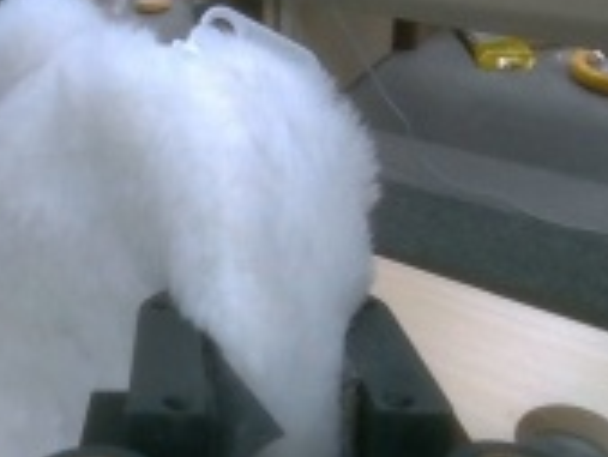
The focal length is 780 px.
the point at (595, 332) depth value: 1.4 feet
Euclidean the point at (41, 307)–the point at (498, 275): 4.5 feet
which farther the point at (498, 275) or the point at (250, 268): The point at (498, 275)
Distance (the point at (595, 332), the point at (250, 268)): 1.2 feet
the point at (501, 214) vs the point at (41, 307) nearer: The point at (41, 307)
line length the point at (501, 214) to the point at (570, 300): 0.9 feet
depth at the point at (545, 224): 5.2 feet
